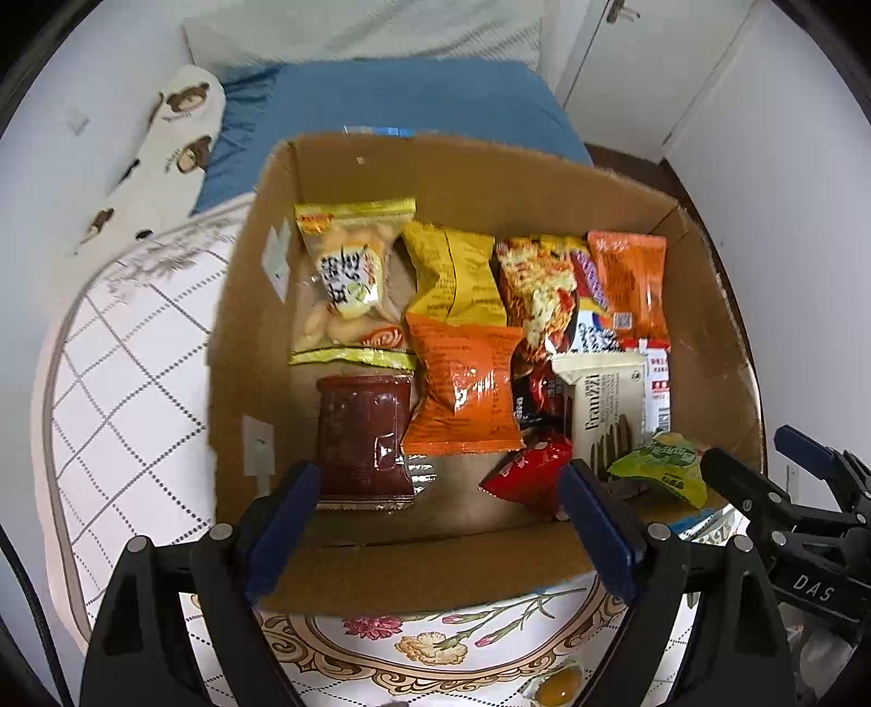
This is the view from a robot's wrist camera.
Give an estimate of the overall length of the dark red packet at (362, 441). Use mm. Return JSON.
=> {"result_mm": 86}
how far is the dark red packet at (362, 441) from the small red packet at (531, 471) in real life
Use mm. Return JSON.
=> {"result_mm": 108}
